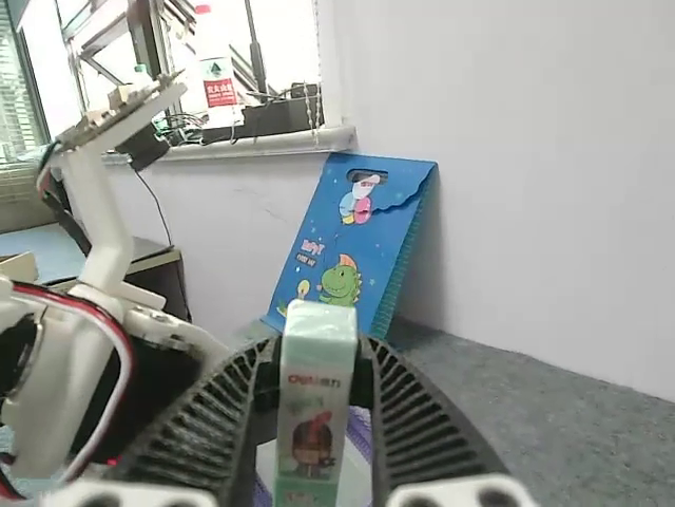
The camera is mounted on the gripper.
Query: checking depth order, point (x=460, y=436) or point (x=475, y=38) nearer the camera?
Result: Point (x=460, y=436).
Query: So how far away from us is point (x=107, y=483) in this picture, in inches?
Result: 3.0 inches.
Query: Roughly how far is point (x=504, y=410) from point (x=475, y=38) in the actual scene, in inches?
Result: 15.0 inches.
Query: Is it the case that point (x=428, y=176) lies farther from the camera than point (x=504, y=410)? Write 1 for yes and 0 for no.
Result: 1
Query: Tell me the distance from the camera to point (x=594, y=175). Use inches.
Result: 17.7 inches.
Query: Tell me how far into the scene point (x=494, y=130) sits, measured from the camera. Use inches.
Result: 20.2 inches.
